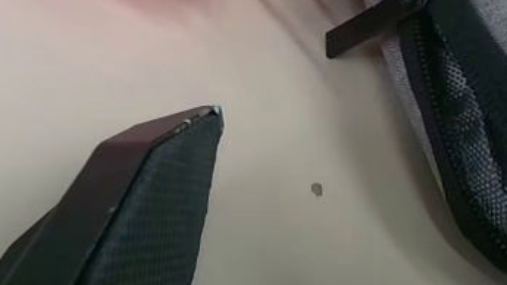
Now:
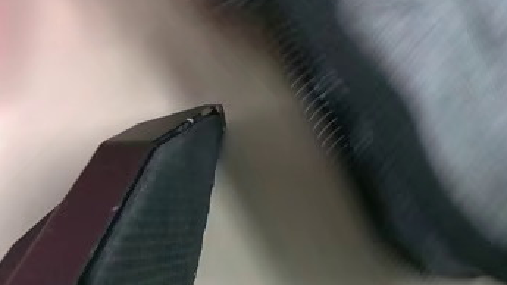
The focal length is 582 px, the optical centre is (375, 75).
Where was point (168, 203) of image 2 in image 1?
on the gripper
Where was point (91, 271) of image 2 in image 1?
on the gripper
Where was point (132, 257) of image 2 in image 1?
on the gripper
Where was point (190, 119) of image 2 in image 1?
on the gripper
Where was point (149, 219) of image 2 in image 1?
on the gripper
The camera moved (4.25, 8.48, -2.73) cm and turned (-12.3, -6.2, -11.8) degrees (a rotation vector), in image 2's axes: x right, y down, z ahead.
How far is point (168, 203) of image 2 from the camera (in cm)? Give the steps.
In image 1: it moves with the camera, so can't triangulate
Depth by eye ≈ 7.4 cm
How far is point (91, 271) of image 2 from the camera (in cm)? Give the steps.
In image 1: it moves with the camera, so can't triangulate
Depth by eye ≈ 5.7 cm
